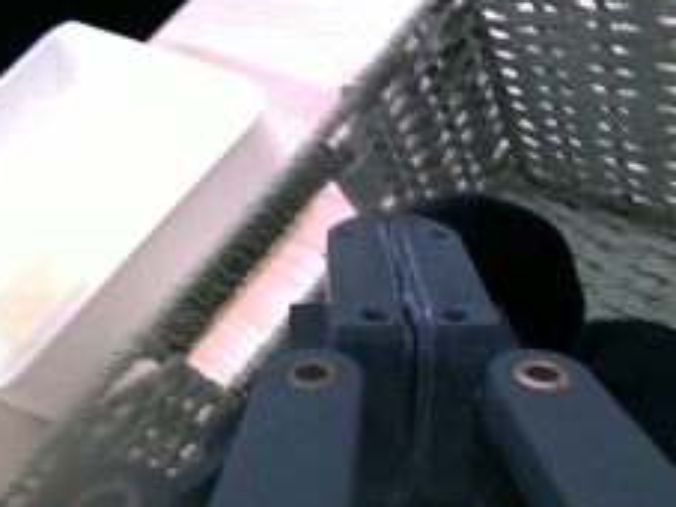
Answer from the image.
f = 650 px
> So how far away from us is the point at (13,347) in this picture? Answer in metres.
~0.374 m
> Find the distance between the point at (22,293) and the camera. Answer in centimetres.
~42.5 cm
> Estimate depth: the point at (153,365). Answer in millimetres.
~202 mm
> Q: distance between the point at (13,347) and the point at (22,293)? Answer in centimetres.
~6.1 cm
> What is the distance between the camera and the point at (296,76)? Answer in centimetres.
~45.4 cm
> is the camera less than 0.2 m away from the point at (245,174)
no
